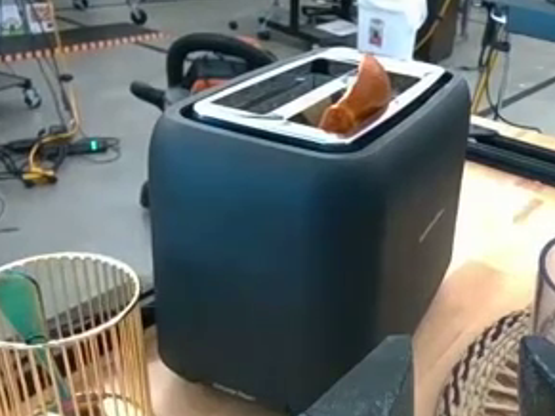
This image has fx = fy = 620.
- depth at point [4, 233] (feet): 7
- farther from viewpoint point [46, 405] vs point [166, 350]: point [166, 350]
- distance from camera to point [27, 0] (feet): 13
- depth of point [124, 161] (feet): 9
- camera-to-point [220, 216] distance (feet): 1
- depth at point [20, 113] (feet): 11
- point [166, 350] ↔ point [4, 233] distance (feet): 7
